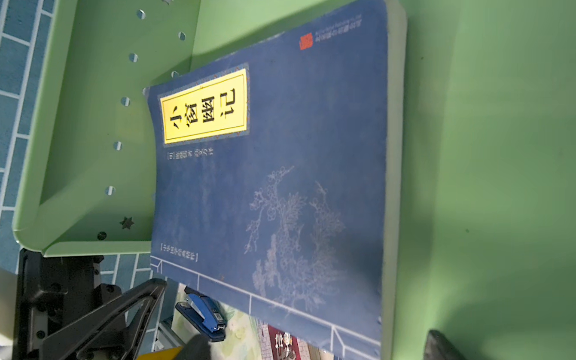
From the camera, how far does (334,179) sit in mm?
113

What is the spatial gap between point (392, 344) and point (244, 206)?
0.089 m

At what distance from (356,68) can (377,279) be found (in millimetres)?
72

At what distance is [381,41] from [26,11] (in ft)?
2.362

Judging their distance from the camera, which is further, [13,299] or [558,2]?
[13,299]

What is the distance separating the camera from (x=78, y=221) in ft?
0.665

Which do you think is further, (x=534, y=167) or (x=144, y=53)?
(x=144, y=53)

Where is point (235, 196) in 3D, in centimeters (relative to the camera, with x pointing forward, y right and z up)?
(15.8, -2.7, -0.9)

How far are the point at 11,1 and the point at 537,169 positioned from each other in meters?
0.779

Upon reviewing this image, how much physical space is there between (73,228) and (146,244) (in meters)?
0.044

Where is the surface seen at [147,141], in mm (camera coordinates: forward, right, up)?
(230, -105, 27)

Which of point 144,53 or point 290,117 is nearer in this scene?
point 290,117

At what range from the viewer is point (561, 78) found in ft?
0.262

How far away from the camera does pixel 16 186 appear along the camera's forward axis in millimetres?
579

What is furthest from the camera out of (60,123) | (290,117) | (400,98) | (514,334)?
(60,123)

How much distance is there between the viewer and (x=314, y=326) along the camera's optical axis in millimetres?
113

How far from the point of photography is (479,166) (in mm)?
92

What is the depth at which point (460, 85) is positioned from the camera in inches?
3.90

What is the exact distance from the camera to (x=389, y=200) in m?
0.098

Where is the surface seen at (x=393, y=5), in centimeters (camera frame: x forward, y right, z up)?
(10.5, 4.0, 6.0)

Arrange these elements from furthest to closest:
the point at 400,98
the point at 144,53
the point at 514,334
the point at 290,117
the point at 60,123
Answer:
the point at 144,53
the point at 60,123
the point at 290,117
the point at 400,98
the point at 514,334

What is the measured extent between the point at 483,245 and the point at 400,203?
0.101 feet

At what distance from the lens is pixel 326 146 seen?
0.117 meters
